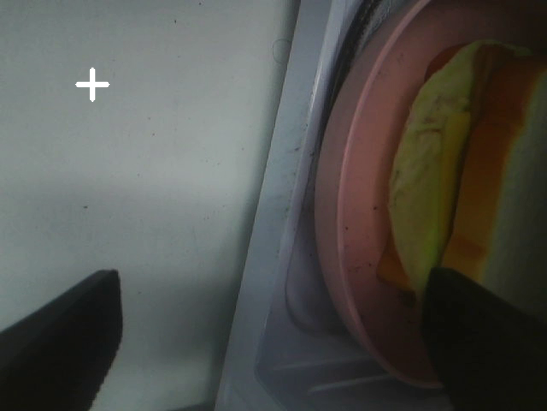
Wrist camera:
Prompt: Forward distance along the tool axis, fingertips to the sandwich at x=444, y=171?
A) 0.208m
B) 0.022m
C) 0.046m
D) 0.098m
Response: D) 0.098m

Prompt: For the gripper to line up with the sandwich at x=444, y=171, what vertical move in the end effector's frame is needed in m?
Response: Up by 0.005m

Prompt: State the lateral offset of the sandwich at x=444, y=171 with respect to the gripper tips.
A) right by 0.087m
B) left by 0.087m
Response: A) right by 0.087m

